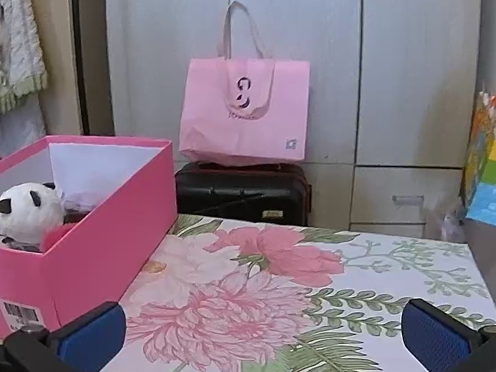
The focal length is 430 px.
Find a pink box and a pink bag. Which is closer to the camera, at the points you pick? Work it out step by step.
Pink box: at (17, 294), depth: about 30.0 cm
Pink bag: at (244, 110), depth: about 103.4 cm
Compare the depths: 30.0 < 103.4
Answer: pink box
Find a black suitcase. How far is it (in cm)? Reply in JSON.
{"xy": [273, 193], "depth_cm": 101.1}
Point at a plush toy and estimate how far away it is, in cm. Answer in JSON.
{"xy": [26, 211], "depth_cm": 40.5}
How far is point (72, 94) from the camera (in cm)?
126.0
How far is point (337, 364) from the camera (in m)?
0.339
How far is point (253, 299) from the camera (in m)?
0.419
